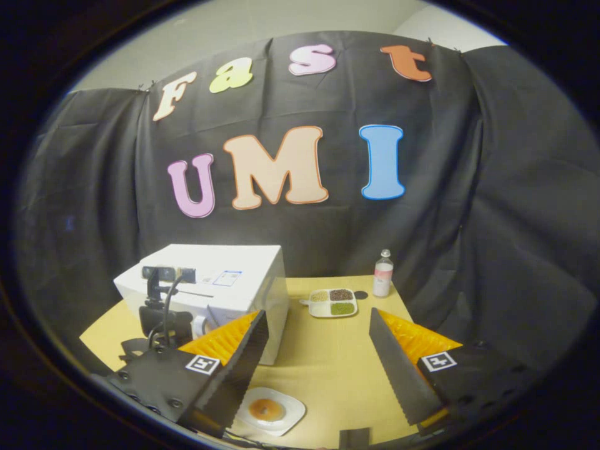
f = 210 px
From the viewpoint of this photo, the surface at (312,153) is 645 mm away.
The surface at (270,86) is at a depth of 591 mm.
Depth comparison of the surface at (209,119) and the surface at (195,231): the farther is the surface at (195,231).
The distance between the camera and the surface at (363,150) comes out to 614 mm.
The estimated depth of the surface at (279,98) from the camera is 602 mm.
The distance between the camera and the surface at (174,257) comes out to 521 mm.
